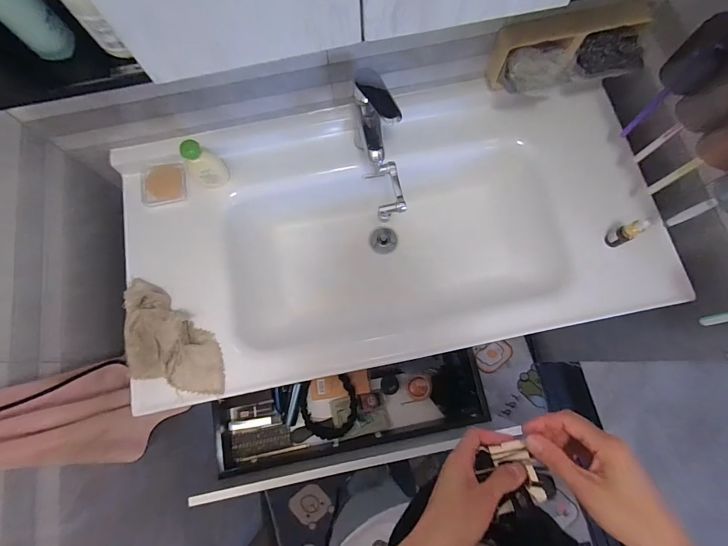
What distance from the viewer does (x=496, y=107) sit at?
69.5 centimetres

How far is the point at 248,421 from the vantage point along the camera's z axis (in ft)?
2.728

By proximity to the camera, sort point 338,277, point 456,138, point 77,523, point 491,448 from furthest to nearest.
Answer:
point 338,277
point 456,138
point 77,523
point 491,448

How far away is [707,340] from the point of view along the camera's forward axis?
0.665m

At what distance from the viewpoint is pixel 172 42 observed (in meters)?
0.366

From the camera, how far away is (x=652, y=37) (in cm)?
64.3

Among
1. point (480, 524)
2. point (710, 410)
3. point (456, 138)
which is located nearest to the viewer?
point (480, 524)

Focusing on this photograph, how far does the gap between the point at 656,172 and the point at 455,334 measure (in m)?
0.494

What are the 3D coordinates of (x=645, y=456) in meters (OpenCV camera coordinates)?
(1.143, 0.742, 1.430)

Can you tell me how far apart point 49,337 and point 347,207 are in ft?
1.926

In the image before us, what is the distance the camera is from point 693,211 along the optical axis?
56.0cm

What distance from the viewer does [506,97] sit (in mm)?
679

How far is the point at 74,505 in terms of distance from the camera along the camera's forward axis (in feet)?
1.821

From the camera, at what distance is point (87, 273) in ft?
2.154

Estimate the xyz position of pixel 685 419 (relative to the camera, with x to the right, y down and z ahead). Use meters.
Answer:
(1.188, 0.539, 1.303)

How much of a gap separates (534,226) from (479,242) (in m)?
0.114

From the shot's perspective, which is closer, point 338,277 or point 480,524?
point 480,524

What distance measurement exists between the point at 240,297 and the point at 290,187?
25.9 centimetres

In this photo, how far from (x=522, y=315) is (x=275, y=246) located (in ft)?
1.798

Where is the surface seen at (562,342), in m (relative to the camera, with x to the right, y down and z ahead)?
(0.793, 0.278, 1.409)

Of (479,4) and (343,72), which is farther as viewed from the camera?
(343,72)

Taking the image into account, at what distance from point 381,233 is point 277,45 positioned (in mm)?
488

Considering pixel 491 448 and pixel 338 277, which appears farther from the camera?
pixel 338 277
